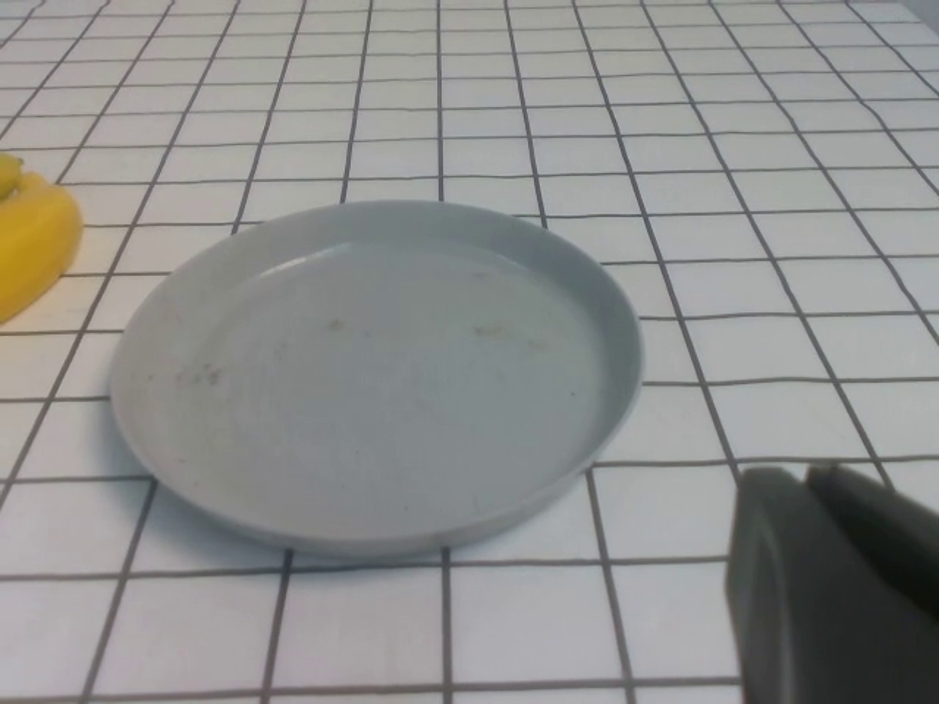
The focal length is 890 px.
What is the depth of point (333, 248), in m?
0.398
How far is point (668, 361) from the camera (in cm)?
35.0
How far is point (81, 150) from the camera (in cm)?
48.3
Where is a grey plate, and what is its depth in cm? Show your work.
Location: (374, 365)
Opposite edges: (109, 379), (641, 379)
Apparent span = 641 - 109 = 532 px
True span ≈ 18.7 cm
Depth = focal length · true span / apparent span = 890 · 18.7 / 532 = 31.3 cm
